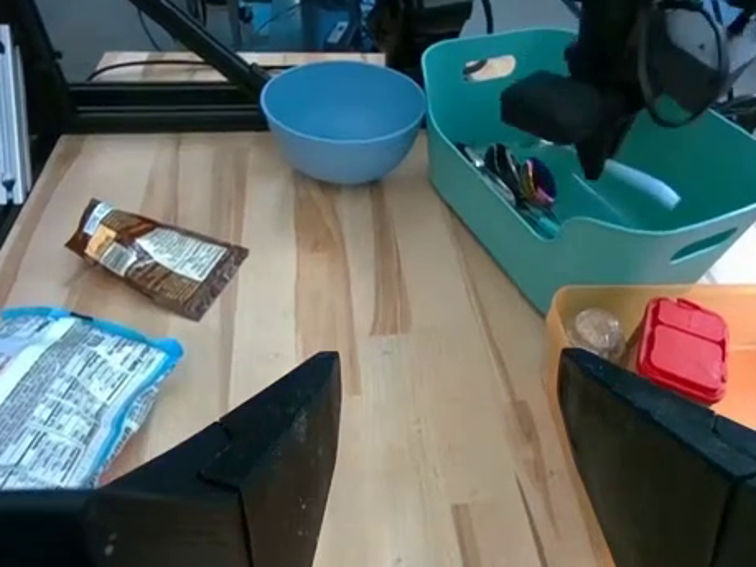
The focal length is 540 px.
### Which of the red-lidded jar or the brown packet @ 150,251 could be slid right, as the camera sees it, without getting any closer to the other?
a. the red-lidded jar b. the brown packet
a

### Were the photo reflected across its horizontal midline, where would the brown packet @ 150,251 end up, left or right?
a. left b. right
a

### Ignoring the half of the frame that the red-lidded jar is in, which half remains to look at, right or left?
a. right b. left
b

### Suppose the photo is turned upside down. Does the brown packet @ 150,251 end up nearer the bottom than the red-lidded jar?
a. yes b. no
a

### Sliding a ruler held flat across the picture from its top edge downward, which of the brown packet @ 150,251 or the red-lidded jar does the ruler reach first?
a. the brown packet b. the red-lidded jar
a

